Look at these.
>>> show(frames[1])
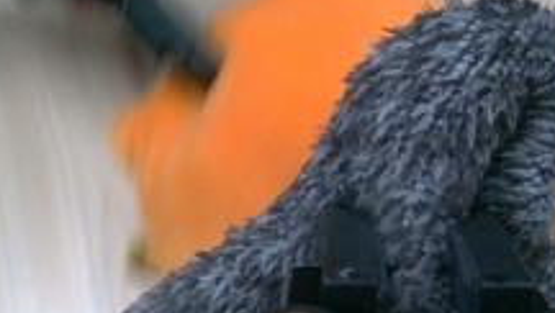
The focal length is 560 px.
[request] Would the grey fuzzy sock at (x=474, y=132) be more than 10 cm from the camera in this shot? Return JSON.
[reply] {"value": false}
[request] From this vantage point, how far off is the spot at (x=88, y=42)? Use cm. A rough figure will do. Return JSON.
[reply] {"value_cm": 32}
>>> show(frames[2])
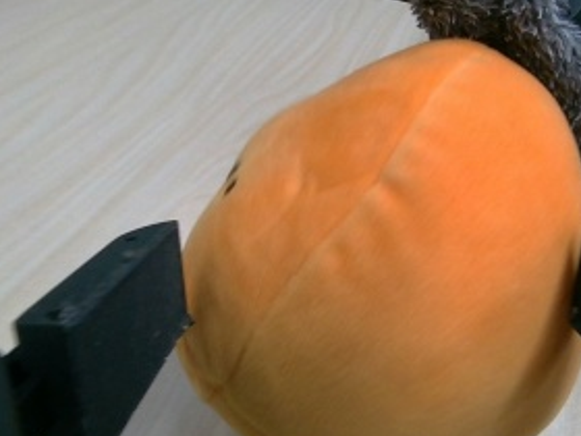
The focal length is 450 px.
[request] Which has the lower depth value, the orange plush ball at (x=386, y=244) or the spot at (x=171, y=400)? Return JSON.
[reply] {"value": "orange plush ball at (x=386, y=244)"}
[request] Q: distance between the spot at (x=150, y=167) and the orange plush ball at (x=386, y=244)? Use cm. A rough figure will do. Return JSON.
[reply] {"value_cm": 20}
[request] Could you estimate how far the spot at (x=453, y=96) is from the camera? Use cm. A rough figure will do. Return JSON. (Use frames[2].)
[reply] {"value_cm": 9}
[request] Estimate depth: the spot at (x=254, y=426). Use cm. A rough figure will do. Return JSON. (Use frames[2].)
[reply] {"value_cm": 9}
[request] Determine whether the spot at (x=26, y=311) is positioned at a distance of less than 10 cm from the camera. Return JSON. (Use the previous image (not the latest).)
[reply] {"value": false}
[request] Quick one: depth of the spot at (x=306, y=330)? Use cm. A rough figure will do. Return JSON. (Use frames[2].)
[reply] {"value_cm": 8}
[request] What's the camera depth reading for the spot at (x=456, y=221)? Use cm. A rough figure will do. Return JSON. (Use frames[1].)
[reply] {"value_cm": 8}
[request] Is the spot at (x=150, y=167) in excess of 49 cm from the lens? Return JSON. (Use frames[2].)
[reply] {"value": false}
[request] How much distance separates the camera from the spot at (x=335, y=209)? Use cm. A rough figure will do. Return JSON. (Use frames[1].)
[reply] {"value_cm": 9}
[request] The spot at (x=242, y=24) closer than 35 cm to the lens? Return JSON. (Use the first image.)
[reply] {"value": true}
